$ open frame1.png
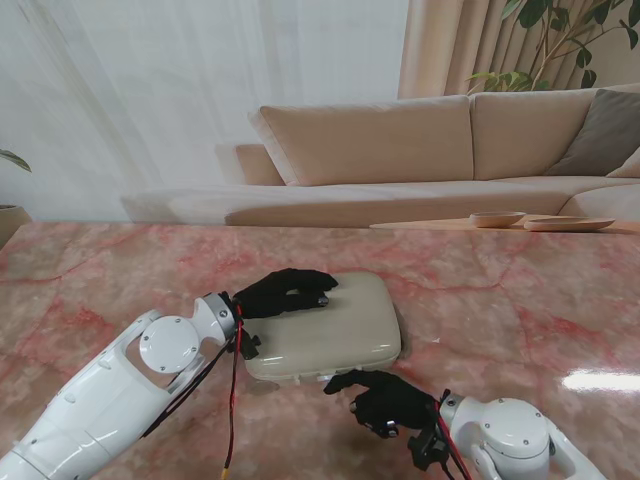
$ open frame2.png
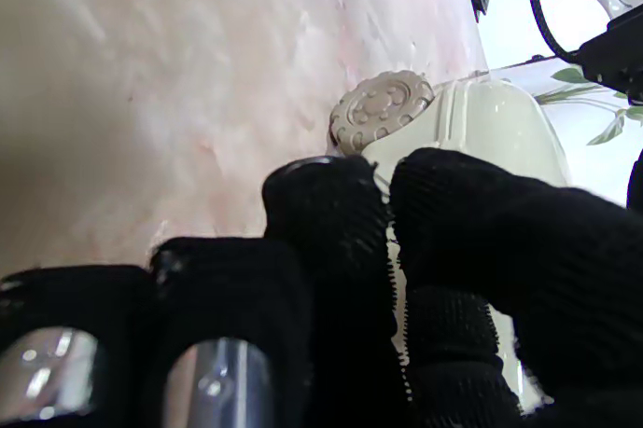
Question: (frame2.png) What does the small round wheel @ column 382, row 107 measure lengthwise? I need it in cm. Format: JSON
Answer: {"answer_cm": 6.1}

